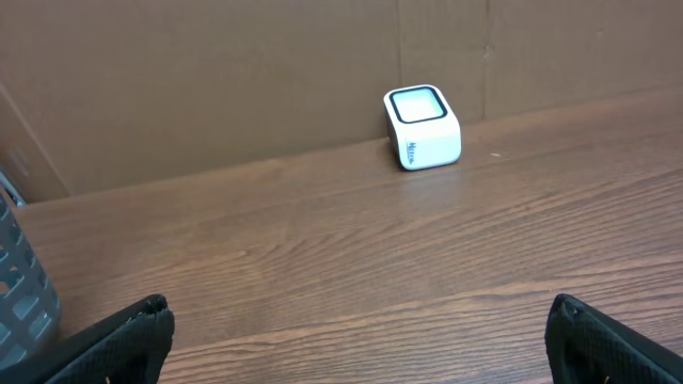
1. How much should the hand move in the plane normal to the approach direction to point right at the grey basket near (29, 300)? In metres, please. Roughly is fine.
0.24 left / 0.12 down
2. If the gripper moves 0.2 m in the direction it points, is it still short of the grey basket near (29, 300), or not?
no
